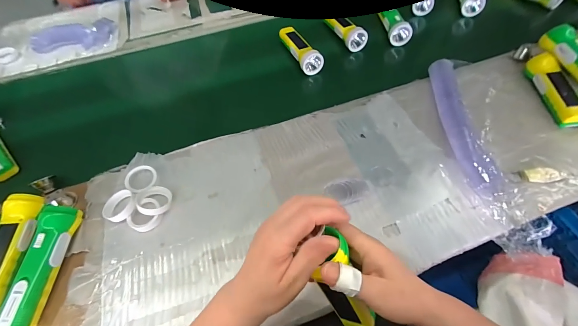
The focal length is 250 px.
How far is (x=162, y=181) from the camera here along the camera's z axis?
0.46 m

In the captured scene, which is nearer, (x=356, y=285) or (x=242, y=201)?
(x=356, y=285)

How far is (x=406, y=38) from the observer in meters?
0.64

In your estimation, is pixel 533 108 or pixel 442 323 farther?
pixel 533 108

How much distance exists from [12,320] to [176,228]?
0.22 metres

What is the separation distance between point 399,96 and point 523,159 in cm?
24.5

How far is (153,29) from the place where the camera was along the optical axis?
2.491 feet

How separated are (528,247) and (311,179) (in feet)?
1.09

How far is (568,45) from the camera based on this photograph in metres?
0.49

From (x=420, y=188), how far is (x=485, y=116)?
19.1 centimetres

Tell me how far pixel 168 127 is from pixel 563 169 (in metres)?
1.04

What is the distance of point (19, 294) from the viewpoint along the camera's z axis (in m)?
0.34

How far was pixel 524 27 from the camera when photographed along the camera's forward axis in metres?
0.77

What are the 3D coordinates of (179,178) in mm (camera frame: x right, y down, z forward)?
(-198, 28, 460)

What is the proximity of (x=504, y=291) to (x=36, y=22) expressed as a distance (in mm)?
1424

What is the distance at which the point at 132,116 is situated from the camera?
831 millimetres

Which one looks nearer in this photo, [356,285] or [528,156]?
[356,285]

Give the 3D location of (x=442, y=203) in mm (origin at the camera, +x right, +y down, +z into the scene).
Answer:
(250, 66, 413)

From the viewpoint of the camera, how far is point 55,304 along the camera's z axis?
364 millimetres

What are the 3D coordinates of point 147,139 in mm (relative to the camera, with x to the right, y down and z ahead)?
(-476, -79, 849)

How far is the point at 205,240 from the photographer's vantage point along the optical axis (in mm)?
400

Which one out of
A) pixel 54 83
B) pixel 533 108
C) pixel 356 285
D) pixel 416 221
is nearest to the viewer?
pixel 356 285

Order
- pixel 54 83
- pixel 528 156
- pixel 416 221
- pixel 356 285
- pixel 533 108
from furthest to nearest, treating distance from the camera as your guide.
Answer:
pixel 54 83 → pixel 533 108 → pixel 528 156 → pixel 416 221 → pixel 356 285
